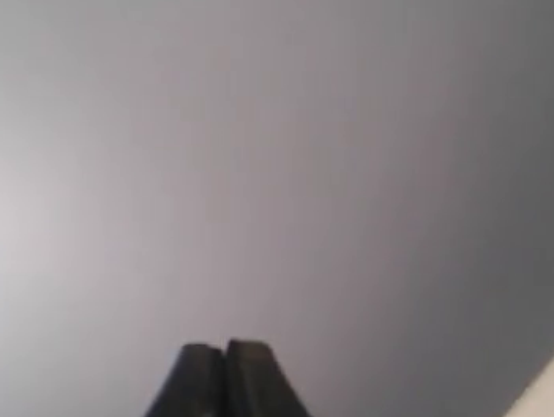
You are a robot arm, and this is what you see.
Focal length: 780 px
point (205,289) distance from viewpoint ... 97 cm
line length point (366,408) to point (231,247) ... 29 cm
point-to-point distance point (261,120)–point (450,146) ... 21 cm
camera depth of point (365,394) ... 103 cm
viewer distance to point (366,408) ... 103 cm
